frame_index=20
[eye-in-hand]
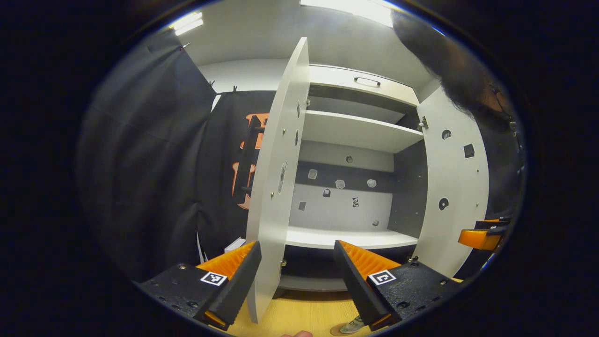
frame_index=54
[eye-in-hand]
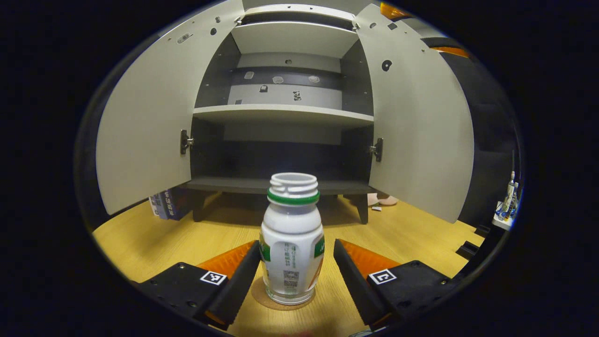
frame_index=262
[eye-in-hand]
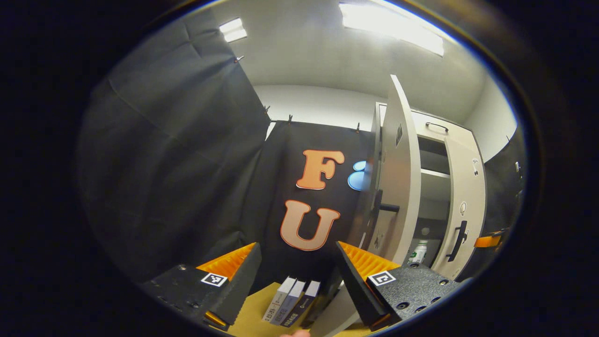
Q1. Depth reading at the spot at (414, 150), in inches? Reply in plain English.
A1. Approximately 5.9 in.

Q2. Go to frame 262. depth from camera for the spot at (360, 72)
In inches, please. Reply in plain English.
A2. The depth is 53.2 in.

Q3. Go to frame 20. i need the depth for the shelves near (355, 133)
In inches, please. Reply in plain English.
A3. Roughly 21.7 in.

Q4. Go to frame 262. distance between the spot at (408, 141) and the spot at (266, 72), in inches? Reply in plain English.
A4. About 93.8 in, straight-line.

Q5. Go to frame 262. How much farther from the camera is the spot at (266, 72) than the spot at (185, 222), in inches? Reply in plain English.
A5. Roughly 52.3 in farther from the camera.

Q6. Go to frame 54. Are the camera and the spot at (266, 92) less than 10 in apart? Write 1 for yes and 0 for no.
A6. 0

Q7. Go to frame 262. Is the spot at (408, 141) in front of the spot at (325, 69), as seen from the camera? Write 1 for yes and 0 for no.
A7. 1

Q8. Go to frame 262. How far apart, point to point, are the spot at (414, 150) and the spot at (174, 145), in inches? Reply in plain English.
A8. It comes to 24.0 in.

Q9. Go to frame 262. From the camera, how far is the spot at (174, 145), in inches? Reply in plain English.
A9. Depth: 14.4 in.

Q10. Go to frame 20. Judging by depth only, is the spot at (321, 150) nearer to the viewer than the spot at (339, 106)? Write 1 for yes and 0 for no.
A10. 0

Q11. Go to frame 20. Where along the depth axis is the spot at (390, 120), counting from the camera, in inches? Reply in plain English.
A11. 23.4 in.

